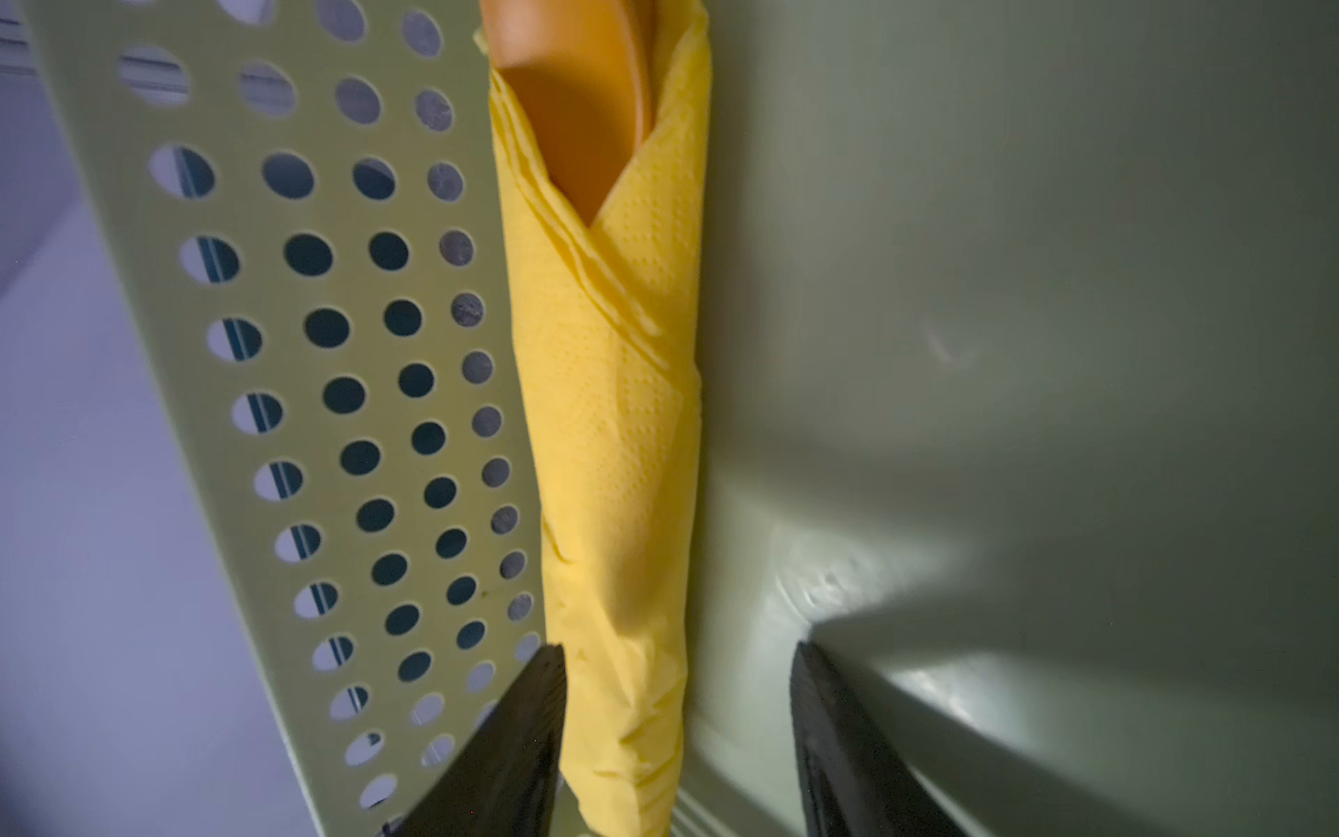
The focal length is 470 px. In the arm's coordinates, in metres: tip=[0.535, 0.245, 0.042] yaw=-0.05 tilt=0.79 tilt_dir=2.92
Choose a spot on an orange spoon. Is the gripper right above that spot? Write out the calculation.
Orange spoon: at (569, 50)
Going straight down, the gripper lands at: (731, 617)
Offset right in the image ≈ -0.022 m
Offset up in the image ≈ 0.104 m
Image right, in the arm's axes = (cos(yaw), sin(yaw)) = (cos(-0.05), sin(-0.05)) = (0.999, -0.050)
Image up, in the arm's axes = (-sin(yaw), cos(yaw)) = (0.050, 0.999)
Move = offset right * image right + offset up * image up = -0.022 * (0.999, -0.050) + 0.104 * (0.050, 0.999) = (-0.017, 0.105) m
Target = tip + move = (0.535, 0.245) + (-0.017, 0.105) = (0.518, 0.350) m
Length of the move = sqrt((-0.017)^2 + 0.105^2) = 0.106 m
Lined up (within 0.02 m)? 0.106 >= 0.02, so no
